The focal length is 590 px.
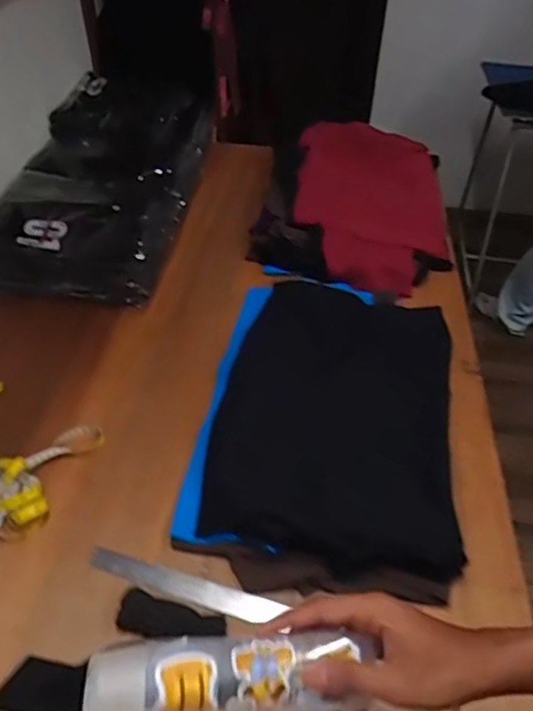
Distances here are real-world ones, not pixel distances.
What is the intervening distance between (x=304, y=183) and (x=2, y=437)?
0.820 metres

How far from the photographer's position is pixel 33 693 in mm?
629

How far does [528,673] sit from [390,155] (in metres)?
1.190

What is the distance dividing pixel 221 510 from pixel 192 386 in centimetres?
30.1

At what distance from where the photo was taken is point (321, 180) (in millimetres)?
1344

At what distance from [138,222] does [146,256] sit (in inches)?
4.04

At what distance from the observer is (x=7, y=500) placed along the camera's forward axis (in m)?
0.785

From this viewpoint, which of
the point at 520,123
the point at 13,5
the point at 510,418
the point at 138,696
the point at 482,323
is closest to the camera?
the point at 138,696

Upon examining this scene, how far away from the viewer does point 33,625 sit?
0.702 m

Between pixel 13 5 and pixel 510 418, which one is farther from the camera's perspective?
pixel 510 418

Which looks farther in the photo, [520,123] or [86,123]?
[520,123]

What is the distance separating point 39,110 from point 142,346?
2.032 feet

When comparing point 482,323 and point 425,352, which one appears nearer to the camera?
point 425,352

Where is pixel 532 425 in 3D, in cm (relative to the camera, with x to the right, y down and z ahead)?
(90.0, 23.6, 199.9)

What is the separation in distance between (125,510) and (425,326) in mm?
600

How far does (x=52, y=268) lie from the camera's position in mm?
1051

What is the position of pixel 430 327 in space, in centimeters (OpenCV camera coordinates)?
(29.4, -5.0, 106.2)

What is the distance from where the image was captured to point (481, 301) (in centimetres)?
235.7

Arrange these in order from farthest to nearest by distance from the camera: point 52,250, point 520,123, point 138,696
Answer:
1. point 520,123
2. point 52,250
3. point 138,696

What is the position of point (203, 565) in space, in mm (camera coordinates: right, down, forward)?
(-80, 267, 760)

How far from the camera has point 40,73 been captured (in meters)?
1.274

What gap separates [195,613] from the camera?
27.93 inches

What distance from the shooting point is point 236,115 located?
155.3 centimetres
